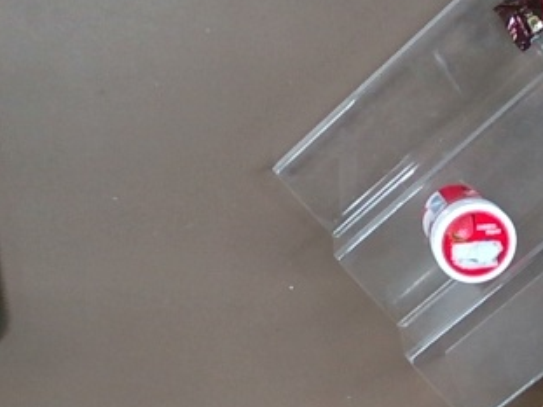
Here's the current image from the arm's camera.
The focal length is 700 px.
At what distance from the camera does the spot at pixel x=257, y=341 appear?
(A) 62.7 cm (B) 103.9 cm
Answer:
A
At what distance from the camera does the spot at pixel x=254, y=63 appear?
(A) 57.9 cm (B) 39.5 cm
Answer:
A
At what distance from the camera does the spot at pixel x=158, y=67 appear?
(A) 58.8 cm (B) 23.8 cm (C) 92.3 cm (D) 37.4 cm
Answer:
A
